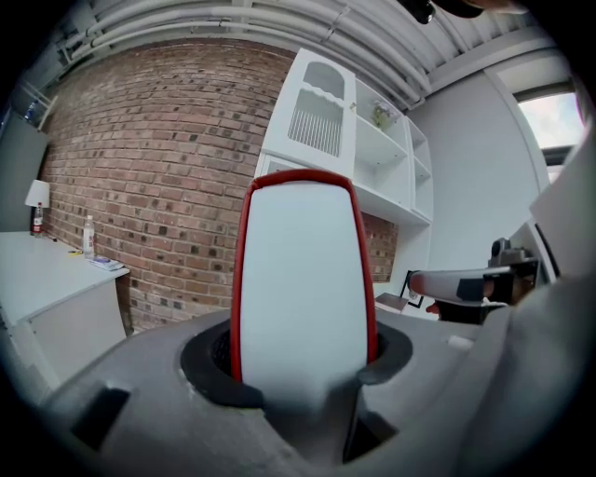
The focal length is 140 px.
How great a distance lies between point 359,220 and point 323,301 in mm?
42

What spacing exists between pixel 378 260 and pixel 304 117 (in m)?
0.96

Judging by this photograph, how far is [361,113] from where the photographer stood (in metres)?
0.59

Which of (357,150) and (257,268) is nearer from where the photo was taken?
(257,268)

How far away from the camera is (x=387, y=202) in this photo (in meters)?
0.54

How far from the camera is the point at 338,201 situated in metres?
0.07

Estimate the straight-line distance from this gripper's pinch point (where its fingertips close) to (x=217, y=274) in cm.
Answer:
63.9

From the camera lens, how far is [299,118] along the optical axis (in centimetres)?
36.8

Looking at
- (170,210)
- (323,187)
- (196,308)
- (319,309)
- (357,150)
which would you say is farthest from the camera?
(357,150)

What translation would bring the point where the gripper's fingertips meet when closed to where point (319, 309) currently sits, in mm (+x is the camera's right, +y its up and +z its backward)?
(1, 24, 58)

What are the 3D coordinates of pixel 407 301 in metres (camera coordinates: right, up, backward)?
(0.639, -0.384, -0.661)

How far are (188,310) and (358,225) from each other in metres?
0.84

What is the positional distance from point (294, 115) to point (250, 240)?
483 millimetres

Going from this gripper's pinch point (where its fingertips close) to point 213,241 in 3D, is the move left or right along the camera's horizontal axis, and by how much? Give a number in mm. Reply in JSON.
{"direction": "left", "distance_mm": 397}

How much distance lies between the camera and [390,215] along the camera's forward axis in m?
0.72

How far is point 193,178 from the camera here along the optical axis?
536 mm

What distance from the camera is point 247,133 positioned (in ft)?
1.98

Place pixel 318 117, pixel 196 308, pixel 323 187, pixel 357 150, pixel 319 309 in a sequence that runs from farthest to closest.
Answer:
pixel 357 150 > pixel 196 308 > pixel 318 117 > pixel 323 187 > pixel 319 309

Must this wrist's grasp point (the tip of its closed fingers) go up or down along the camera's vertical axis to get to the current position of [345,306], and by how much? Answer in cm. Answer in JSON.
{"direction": "up", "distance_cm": 2.5}

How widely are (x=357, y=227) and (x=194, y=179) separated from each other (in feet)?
2.44

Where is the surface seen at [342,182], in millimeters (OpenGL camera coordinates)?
(25, 31, -75)

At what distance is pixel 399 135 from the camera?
0.63 meters

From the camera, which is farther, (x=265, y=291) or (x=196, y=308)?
(x=196, y=308)

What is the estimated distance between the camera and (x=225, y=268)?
612 millimetres

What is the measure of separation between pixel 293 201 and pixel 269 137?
0.38 metres

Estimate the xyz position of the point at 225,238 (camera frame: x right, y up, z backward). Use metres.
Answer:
(-0.336, -0.008, -0.608)
